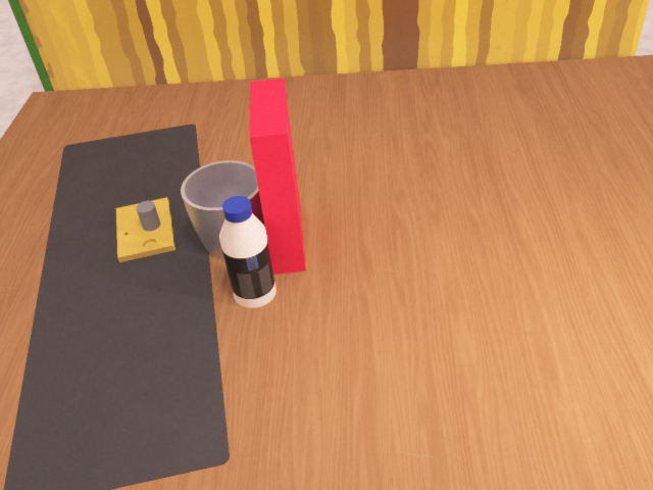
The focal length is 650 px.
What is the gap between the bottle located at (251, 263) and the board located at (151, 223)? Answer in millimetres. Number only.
111
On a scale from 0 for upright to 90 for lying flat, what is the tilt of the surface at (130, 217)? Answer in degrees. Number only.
90
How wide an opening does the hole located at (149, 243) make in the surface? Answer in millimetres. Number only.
17
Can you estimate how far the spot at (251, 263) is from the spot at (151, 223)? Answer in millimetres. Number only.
209
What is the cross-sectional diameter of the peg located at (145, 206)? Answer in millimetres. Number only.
24
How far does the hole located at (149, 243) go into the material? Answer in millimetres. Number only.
5
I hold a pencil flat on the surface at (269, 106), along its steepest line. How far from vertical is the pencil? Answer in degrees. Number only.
90
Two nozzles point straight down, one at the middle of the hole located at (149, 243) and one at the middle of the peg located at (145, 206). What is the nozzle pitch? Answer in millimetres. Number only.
37
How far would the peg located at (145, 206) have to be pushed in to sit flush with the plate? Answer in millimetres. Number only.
32
